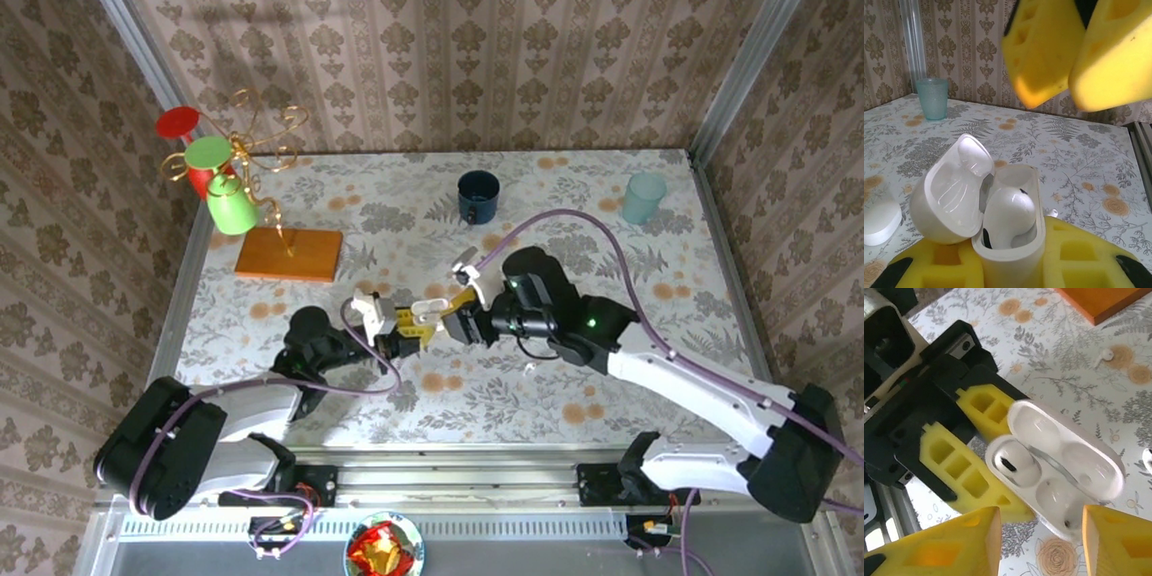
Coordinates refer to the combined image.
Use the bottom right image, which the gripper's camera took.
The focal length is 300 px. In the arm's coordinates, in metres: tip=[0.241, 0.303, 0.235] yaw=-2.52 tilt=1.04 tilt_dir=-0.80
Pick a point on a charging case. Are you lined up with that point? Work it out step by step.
Charging case: pixel (1055, 501)
Going straight down, the gripper lands at: (1061, 537)
Error right in the picture ≈ -0.002 m
Error up in the picture ≈ 0.015 m
Picture right, in the arm's axes = (cos(yaw), sin(yaw)) = (cos(-2.52), sin(-2.52)) = (-0.813, -0.582)
Picture up, in the arm's axes = (-sin(yaw), cos(yaw)) = (0.582, -0.813)
Move = error right × picture right + error up × picture up = -0.002 × (-0.813, -0.582) + 0.015 × (0.582, -0.813) = (0.010, -0.011) m
New position = tip + move = (0.241, 0.303) + (0.010, -0.011) = (0.251, 0.292) m
Length of the move = √(0.010² + (-0.011)²) = 0.015 m
Lined up (within 0.02 m)? 0.015 < 0.02, so yes
